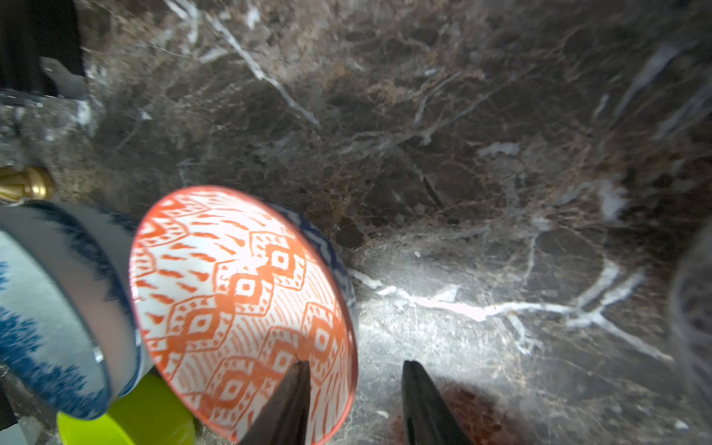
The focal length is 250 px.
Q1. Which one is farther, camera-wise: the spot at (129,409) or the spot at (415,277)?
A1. It's the spot at (129,409).

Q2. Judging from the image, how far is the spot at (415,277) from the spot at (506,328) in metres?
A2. Around 0.049 m.

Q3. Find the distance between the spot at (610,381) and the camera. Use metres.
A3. Approximately 0.115 m.

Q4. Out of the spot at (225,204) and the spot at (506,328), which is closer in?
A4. The spot at (225,204) is closer.

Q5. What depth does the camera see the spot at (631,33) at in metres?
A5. Somewhere near 0.089 m.

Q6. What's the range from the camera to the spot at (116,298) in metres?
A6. Depth: 0.122 m.

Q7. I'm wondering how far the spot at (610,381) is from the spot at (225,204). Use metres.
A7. That's roughly 0.189 m.

